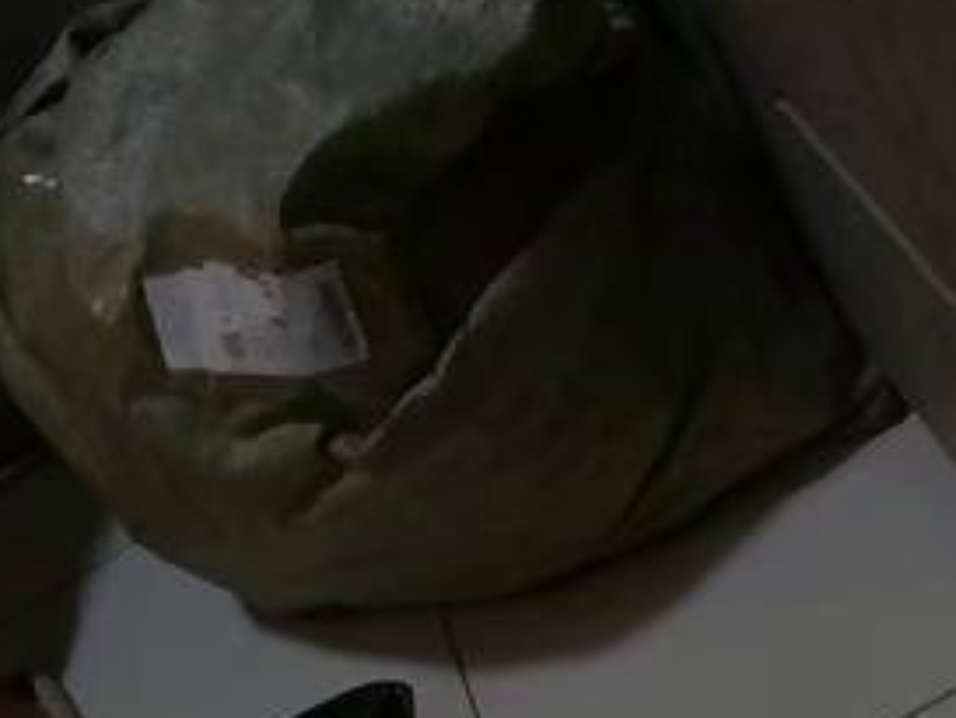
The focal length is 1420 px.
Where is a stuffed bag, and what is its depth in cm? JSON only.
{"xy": [411, 222], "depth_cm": 79.1}
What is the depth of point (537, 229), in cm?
80.9
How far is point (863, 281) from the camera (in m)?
0.843
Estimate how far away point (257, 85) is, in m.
0.772
